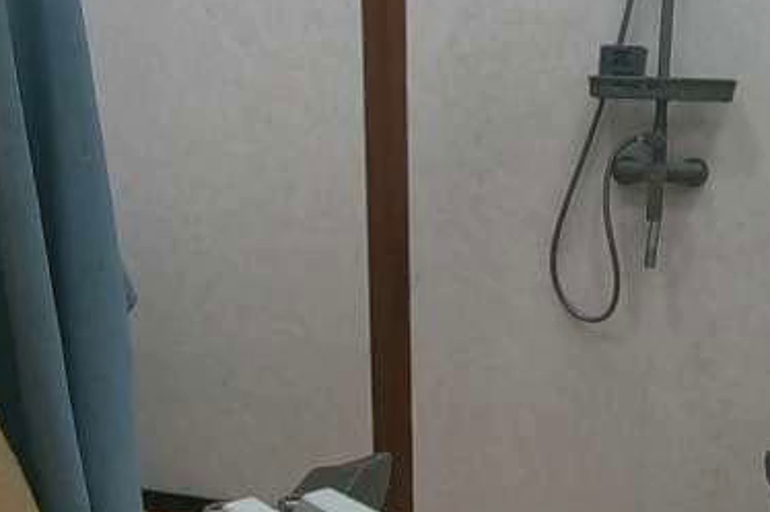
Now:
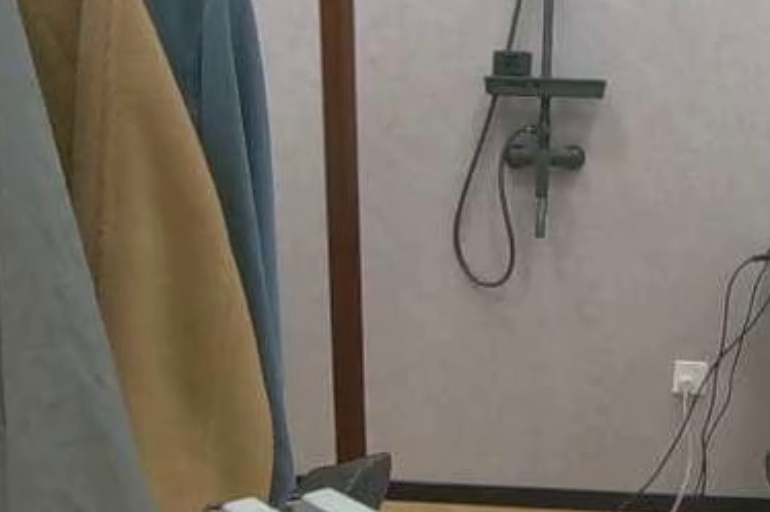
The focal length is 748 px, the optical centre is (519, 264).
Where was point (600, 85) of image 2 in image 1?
[729, 86]
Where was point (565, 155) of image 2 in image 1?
[684, 169]
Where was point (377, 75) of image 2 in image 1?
[468, 75]
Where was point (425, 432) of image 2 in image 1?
[510, 481]
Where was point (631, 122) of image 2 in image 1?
[765, 131]
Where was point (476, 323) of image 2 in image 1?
[572, 362]
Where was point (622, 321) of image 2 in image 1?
[746, 369]
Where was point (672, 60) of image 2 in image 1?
out of view
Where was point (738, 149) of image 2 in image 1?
out of view
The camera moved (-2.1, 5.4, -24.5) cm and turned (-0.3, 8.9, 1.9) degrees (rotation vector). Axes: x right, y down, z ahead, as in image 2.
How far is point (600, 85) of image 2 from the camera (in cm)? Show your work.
Match in image 1: (729, 86)
Lens distortion: small
With the camera's turn undone = (729, 86) rotated by (0.3, -8.9, -1.9) degrees = (602, 82)
Parallax in y = 82 − 85 = -3 px, too small to triangulate
Estimated depth ≈ 160.7 cm
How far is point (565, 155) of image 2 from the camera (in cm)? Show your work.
Match in image 1: (684, 169)
Lens distortion: small
With the camera's turn undone = (684, 169) rotated by (0.3, -8.9, -1.9) degrees = (562, 164)
Parallax in y = 164 − 155 = 9 px, too small to triangulate
Estimated depth ≈ 168.3 cm
